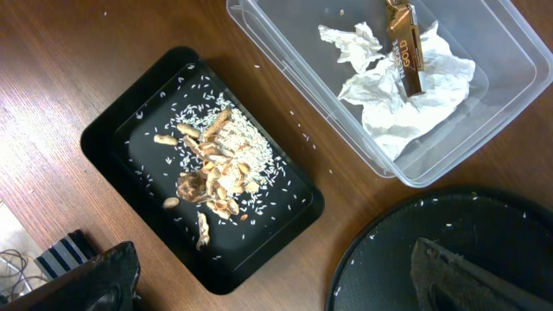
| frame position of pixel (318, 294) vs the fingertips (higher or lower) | lower |
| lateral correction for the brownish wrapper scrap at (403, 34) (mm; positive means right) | +151 |
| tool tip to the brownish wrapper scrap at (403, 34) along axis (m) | 0.292 |
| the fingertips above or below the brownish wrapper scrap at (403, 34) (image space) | below |
